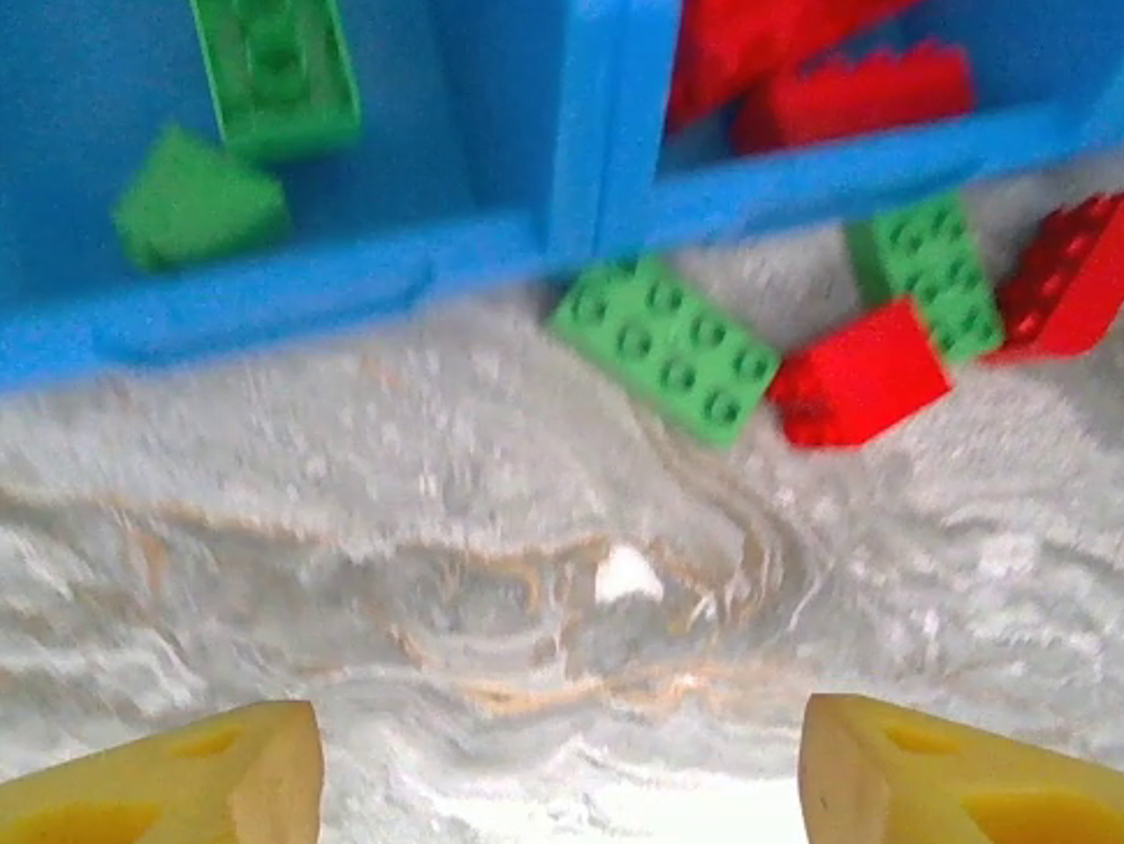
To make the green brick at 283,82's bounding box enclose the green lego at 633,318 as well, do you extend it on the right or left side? Right
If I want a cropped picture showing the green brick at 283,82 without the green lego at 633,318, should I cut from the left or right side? Right
